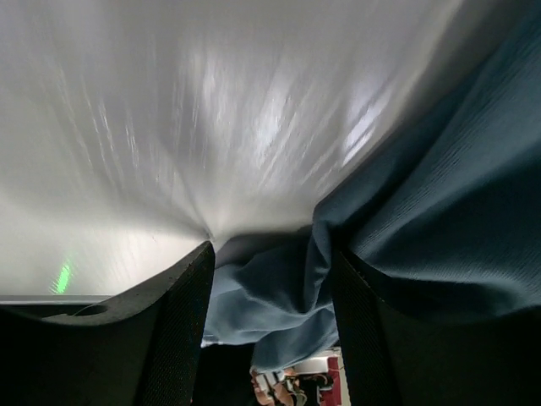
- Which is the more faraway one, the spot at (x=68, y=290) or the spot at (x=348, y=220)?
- the spot at (x=68, y=290)
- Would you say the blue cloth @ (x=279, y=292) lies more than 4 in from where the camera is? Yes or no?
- yes
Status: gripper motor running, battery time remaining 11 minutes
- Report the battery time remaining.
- 11 minutes
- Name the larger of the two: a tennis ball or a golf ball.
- A tennis ball
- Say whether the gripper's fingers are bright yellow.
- No, they're black
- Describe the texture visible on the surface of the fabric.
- Fine ribbed lines
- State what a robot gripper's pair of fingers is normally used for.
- Grasping and holding objects
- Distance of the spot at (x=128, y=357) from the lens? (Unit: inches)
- around 2.4 in
